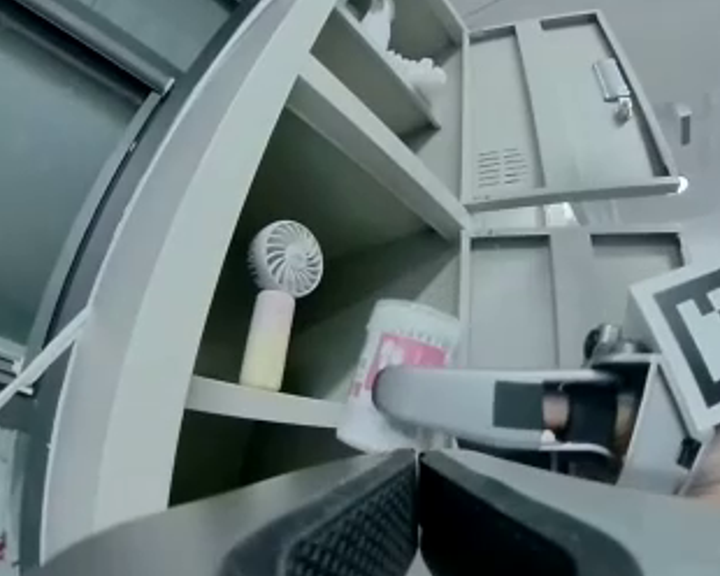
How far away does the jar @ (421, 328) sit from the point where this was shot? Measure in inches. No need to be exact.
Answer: 7 inches
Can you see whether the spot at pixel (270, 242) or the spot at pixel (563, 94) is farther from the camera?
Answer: the spot at pixel (563, 94)
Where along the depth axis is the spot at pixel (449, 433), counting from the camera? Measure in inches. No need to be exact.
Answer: 6 inches
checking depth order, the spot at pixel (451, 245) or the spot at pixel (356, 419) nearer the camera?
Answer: the spot at pixel (356, 419)
